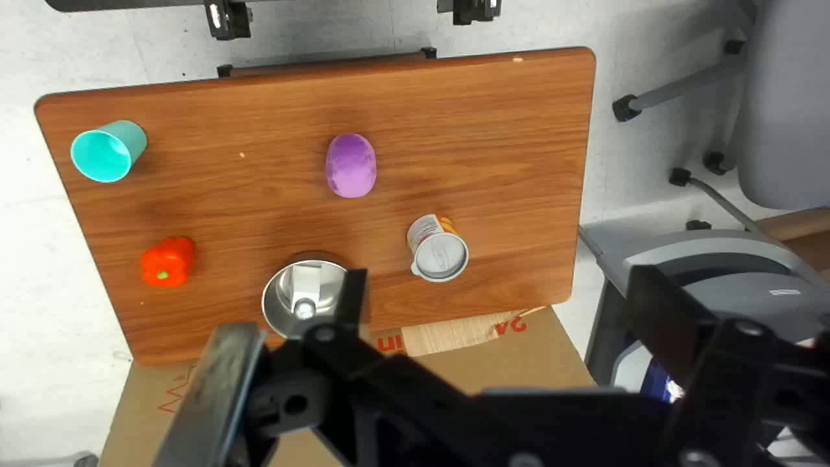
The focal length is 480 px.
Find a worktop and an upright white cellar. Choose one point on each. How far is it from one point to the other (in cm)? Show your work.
Worktop: at (506, 130), depth ≈ 55.9 cm
Upright white cellar: at (305, 285), depth ≈ 55.4 cm
Gap across the image ≈ 29.6 cm
Depth gap = 55.9 − 55.4 = 0.5 cm
Distance = √(gap across the image² + depth gap²) = √(29.6² + 0.5²) = 29.6 cm
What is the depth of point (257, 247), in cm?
57.3
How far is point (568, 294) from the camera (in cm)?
68.2
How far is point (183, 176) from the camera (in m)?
0.521
